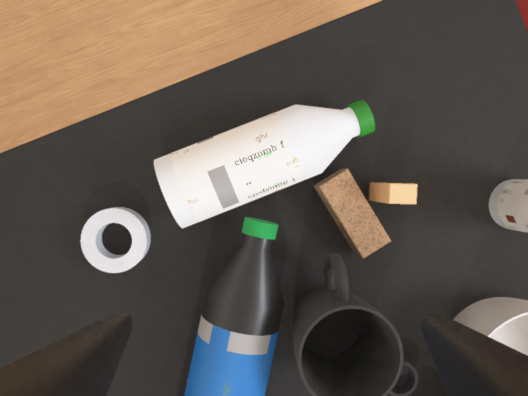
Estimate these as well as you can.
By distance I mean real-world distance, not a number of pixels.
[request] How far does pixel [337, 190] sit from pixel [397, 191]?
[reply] 2 in
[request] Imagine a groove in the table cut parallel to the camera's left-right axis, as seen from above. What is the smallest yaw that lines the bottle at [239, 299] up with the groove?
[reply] 78 deg
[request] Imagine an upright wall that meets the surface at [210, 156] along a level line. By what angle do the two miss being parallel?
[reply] 61 deg
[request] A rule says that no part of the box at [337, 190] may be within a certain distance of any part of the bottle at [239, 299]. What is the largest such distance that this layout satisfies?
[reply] 2 in
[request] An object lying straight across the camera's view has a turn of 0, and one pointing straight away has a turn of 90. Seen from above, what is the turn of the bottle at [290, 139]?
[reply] 22 deg
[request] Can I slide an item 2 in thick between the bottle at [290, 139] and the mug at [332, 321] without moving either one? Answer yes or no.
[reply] yes
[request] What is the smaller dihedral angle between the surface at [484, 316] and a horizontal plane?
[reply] 86 deg
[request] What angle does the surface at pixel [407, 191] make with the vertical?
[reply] 90 deg
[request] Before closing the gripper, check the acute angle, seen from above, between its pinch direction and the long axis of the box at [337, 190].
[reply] 59 deg
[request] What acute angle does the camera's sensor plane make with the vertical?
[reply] 86 deg
